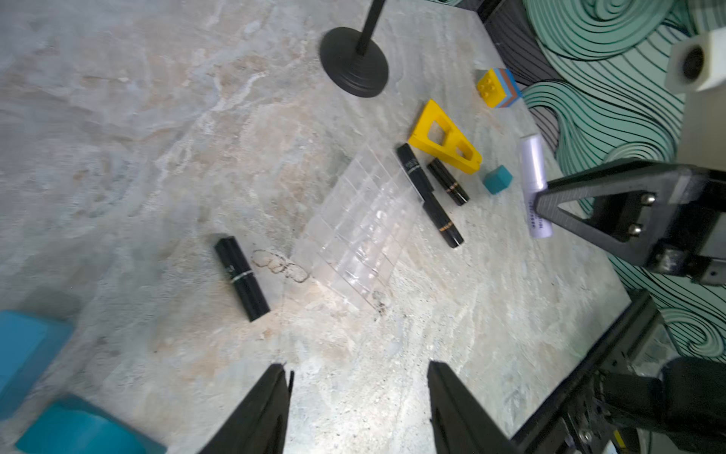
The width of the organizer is 11.3 cm.
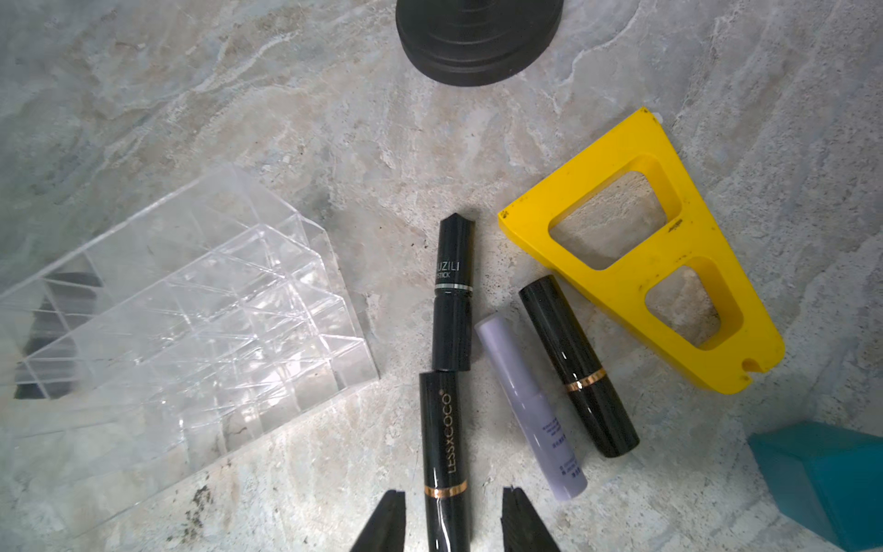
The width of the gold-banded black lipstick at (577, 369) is 1.8 cm.
